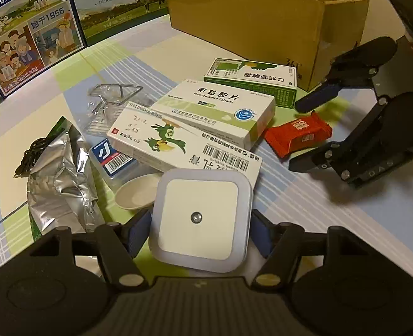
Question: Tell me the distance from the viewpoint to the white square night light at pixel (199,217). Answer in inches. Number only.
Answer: 5.3

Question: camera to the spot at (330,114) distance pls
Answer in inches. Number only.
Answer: 10.1

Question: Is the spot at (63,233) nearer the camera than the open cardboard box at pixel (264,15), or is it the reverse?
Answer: spot at (63,233)

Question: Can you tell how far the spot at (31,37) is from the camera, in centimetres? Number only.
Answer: 31.0

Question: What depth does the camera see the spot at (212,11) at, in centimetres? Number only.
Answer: 31.7

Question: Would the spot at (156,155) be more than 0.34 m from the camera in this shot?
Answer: no

